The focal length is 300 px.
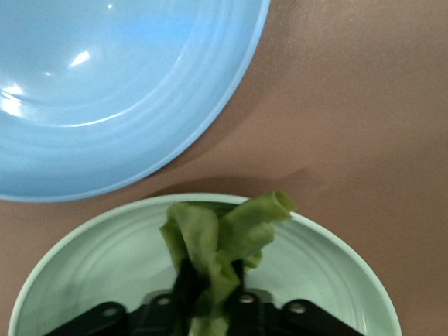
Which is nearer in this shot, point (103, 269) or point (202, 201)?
point (202, 201)

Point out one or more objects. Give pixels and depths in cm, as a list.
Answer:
- lettuce (219, 250): 12.6 cm

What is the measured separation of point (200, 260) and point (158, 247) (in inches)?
1.36

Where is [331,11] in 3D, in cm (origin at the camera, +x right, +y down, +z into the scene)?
(4.8, -7.1, 13.2)

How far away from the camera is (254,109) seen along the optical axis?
0.473 ft

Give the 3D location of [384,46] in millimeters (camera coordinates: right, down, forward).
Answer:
(74, -56, 134)

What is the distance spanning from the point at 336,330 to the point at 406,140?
0.098 metres

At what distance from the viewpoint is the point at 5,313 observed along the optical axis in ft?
0.593

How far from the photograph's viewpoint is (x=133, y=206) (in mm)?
127

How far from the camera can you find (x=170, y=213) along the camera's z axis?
133 mm

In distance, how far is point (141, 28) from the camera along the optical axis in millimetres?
129

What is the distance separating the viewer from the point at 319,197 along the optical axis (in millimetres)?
154

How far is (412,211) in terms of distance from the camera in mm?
154

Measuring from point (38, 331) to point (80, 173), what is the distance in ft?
0.299

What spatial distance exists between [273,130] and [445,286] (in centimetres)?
13.2

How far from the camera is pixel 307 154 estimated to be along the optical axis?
0.488ft

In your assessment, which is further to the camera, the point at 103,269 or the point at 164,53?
the point at 103,269
